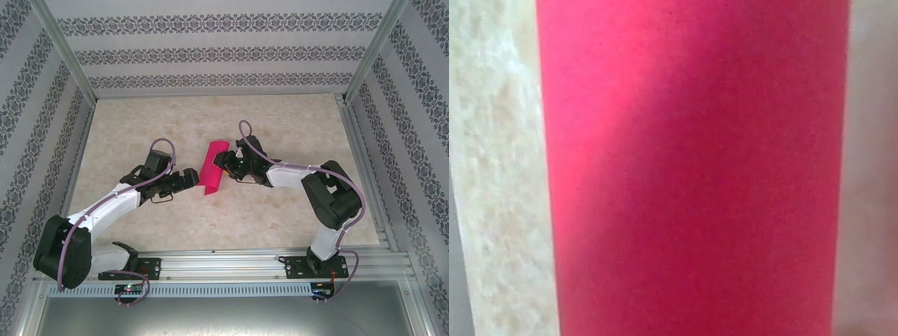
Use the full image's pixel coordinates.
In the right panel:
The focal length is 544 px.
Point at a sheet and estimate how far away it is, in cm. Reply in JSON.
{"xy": [696, 186], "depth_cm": 6.3}
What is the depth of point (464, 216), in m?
0.554
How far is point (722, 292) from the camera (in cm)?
6.6
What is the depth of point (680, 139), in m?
0.062
